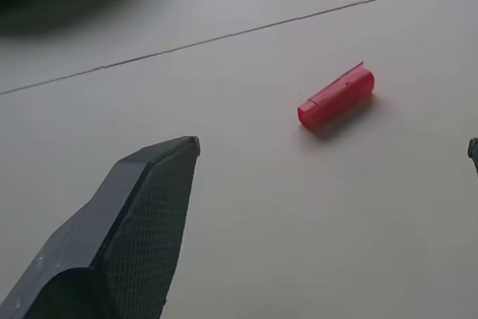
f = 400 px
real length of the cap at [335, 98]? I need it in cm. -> Around 3.7 centimetres, longest side.
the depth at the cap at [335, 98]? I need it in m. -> Roughly 0.166 metres.
